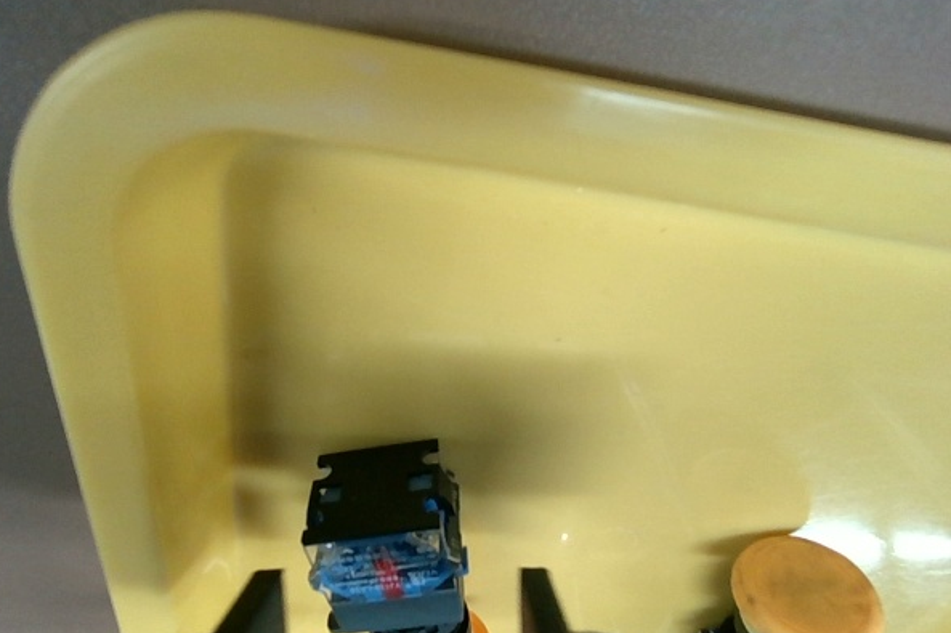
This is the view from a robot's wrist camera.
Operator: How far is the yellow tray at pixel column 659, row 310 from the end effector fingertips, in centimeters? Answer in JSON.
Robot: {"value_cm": 9.8}
